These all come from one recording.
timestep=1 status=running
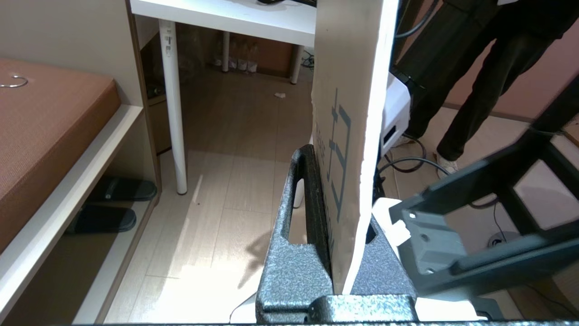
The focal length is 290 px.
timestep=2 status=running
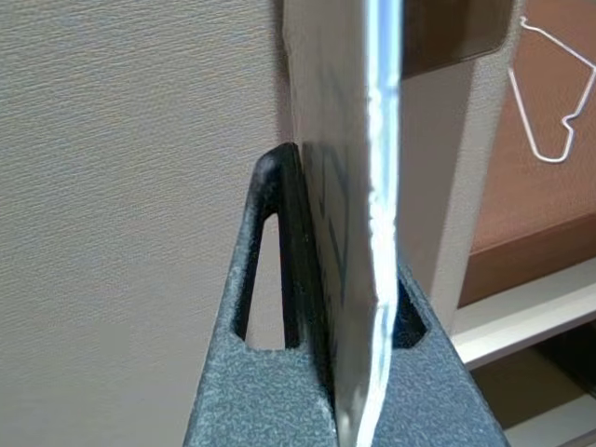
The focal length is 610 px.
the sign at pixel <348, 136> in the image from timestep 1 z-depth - 71 millimetres
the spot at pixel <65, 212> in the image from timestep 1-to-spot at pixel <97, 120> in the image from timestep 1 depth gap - 157 millimetres
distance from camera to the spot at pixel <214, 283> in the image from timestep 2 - 249 millimetres
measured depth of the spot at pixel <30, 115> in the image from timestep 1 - 615 millimetres
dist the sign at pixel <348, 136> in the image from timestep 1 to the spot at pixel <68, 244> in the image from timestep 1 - 1079 millimetres
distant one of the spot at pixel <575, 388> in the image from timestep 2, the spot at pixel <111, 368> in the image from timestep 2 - the spot at pixel <575, 388> in the image from timestep 2
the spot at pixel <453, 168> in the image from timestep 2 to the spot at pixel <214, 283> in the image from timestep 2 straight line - 114 millimetres
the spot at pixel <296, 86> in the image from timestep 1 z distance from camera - 1951 millimetres
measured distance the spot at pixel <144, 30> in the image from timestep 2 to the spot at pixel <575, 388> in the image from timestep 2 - 992 millimetres
